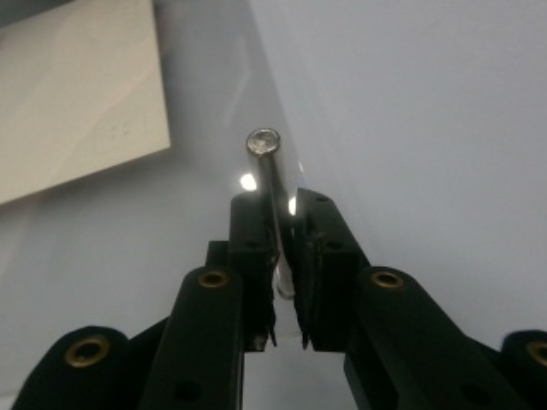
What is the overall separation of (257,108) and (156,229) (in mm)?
92

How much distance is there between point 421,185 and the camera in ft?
0.594

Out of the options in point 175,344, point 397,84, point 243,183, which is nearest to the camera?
point 175,344

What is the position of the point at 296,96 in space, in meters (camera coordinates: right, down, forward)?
(0.013, -0.064, 0.219)

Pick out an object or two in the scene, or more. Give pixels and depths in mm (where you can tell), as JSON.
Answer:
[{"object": "thin metal pin", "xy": [265, 146]}, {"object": "card", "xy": [52, 103], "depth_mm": 230}]

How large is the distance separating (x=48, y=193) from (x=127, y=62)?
110mm

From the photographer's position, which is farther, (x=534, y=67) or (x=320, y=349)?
(x=534, y=67)

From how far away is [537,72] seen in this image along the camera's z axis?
0.218m

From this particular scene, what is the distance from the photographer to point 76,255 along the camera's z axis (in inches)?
6.67

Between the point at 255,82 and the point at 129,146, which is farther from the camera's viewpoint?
the point at 255,82

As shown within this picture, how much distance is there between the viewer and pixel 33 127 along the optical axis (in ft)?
0.718

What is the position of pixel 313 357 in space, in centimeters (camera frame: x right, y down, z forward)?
(1.5, 5.8, 14.1)

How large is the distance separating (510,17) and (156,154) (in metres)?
0.236

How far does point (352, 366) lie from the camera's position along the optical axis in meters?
0.076

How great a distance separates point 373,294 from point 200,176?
138 millimetres

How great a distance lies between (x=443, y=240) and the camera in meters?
0.166

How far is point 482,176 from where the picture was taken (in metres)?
0.182

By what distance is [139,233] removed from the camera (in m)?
0.174
